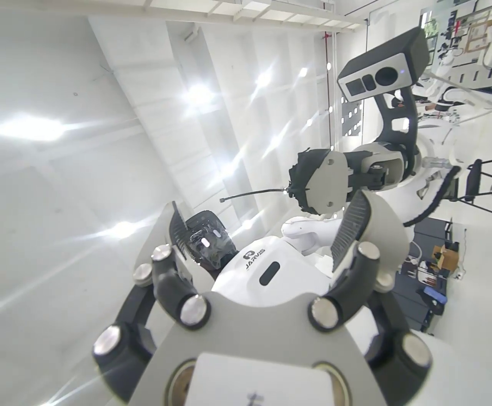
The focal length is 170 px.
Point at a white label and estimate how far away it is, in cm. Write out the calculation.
Pixel: (223, 380)
Endpoints: (191, 379), (330, 379)
Size in pixels = 330 - 191 = 139 px
True size ≈ 4.0 cm
Depth = focal length · true size / size in pixels = 170 · 4.0 / 139 = 4.9 cm
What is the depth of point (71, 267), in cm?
225.4
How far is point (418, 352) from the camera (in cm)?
6.1
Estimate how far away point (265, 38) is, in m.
3.840
